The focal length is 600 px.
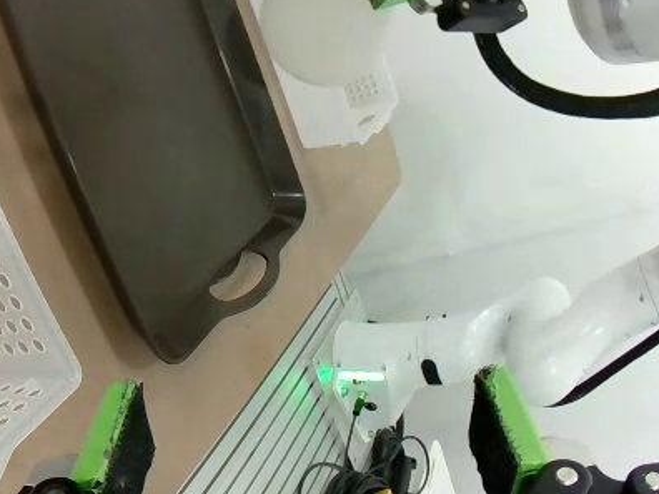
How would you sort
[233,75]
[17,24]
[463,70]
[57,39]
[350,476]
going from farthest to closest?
[463,70], [350,476], [233,75], [57,39], [17,24]

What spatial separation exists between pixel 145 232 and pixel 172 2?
0.22 metres

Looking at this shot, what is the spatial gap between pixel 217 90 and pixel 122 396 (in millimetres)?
468

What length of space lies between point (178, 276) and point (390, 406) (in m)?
0.70

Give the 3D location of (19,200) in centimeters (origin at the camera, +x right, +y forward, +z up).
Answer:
(-18.6, 32.9, 2.6)

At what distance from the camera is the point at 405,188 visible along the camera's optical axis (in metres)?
1.83

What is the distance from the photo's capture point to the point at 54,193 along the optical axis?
0.36 meters

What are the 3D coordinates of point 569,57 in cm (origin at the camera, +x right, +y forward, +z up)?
(66.3, 150.1, 50.6)

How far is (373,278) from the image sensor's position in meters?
1.97

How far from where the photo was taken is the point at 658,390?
1.58 metres

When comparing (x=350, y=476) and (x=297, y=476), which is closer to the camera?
(x=297, y=476)

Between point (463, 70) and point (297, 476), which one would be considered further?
point (463, 70)

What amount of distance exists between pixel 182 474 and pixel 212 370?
0.09 meters

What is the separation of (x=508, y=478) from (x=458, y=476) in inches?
67.39

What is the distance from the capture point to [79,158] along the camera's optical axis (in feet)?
1.24

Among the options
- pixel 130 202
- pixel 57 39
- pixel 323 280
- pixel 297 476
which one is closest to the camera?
pixel 57 39

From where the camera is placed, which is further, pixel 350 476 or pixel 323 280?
pixel 350 476

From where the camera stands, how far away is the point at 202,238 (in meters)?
0.50

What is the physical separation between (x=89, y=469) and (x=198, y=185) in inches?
16.47

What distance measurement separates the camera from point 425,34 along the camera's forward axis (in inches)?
63.08

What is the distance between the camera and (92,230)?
14.69 inches

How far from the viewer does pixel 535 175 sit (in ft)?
5.51

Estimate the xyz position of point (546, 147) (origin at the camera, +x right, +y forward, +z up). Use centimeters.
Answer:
(62.4, 163.3, 27.8)
